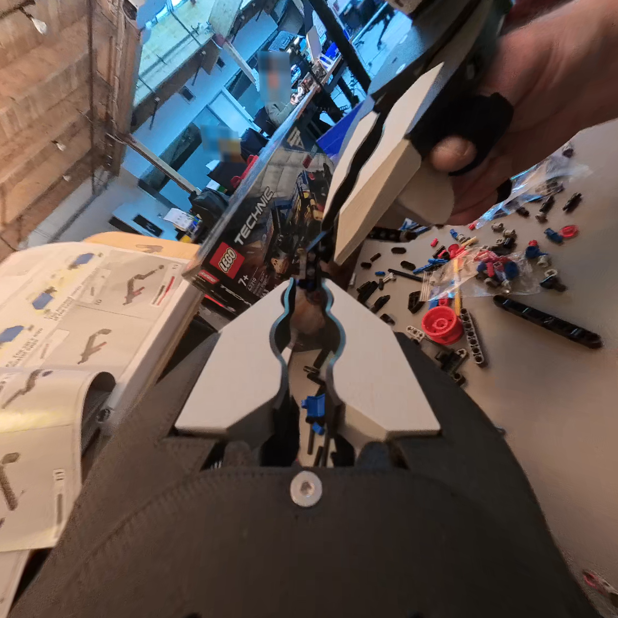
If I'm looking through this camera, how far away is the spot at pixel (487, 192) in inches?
6.8

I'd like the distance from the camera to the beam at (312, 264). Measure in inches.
5.6

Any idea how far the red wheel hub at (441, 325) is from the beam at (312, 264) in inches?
6.2

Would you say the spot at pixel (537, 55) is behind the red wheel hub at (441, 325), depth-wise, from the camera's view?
no

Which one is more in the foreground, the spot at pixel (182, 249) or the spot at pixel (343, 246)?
spot at pixel (343, 246)

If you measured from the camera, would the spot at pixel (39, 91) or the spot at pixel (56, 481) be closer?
spot at pixel (56, 481)

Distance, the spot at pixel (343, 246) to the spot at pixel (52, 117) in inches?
261.1

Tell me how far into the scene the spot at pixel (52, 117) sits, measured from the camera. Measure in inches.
166.7

